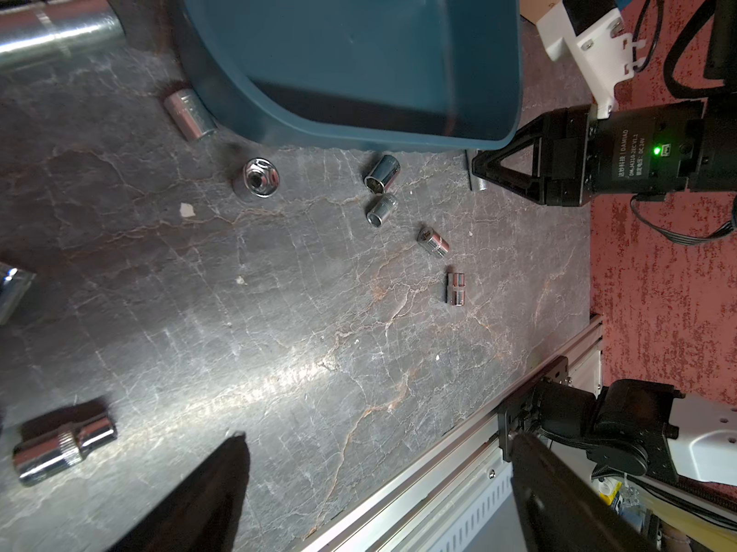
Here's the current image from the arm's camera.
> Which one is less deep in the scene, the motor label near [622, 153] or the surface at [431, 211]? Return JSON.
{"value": "motor label near [622, 153]"}
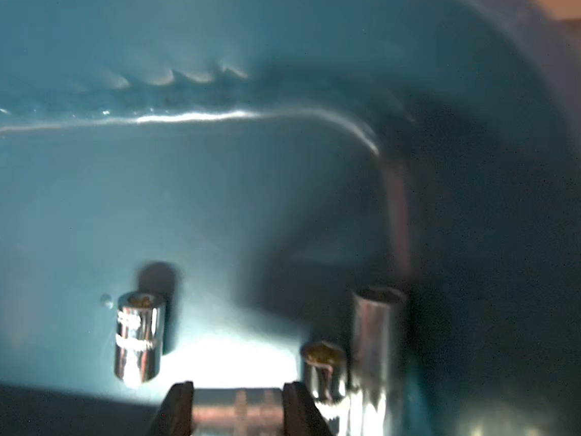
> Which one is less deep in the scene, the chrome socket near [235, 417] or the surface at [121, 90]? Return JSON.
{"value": "chrome socket near [235, 417]"}
